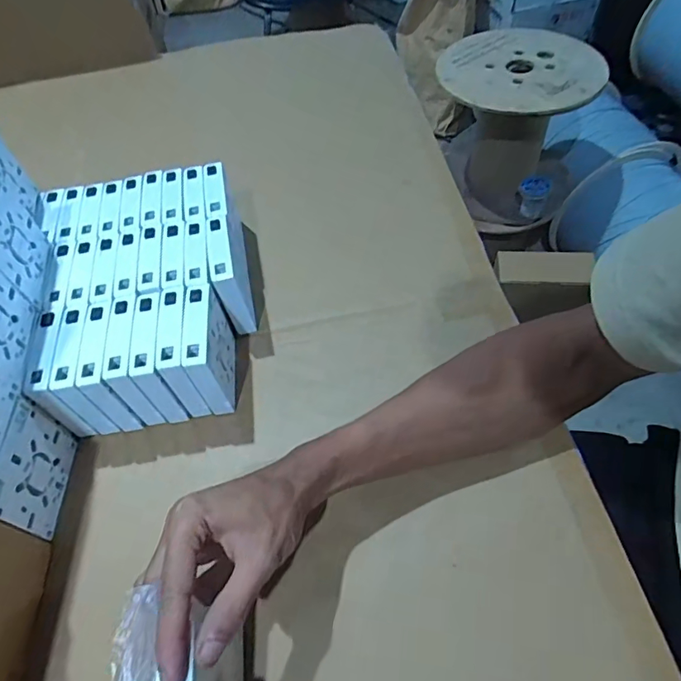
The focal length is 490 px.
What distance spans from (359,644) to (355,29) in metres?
0.875

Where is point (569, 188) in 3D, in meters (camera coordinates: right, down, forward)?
(0.558, -0.371, 1.197)

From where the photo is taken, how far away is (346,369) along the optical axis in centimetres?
47.4

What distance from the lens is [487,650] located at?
0.333 meters

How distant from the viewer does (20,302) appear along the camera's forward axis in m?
0.411

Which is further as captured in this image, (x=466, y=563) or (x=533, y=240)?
(x=533, y=240)

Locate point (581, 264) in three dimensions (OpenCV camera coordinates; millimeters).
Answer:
(524, -165, 1071)

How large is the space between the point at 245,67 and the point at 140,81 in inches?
7.26

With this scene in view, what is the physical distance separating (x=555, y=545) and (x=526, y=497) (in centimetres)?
3.8

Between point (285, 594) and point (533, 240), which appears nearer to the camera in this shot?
point (285, 594)

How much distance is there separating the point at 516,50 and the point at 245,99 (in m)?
0.615

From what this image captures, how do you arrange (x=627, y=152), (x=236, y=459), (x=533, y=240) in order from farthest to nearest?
(x=533, y=240), (x=627, y=152), (x=236, y=459)

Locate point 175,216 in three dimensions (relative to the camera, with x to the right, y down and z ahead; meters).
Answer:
(-0.164, -0.123, 0.488)

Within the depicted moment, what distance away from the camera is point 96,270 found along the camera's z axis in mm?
457

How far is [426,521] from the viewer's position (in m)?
0.379

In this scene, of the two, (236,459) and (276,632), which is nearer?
(276,632)

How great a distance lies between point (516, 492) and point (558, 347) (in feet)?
0.387

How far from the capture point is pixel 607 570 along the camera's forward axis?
13.91 inches

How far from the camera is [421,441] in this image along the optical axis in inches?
14.39

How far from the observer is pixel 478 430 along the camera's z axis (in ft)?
1.218

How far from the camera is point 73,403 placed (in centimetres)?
40.8

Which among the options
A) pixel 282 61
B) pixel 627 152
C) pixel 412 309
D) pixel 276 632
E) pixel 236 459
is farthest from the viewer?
pixel 627 152
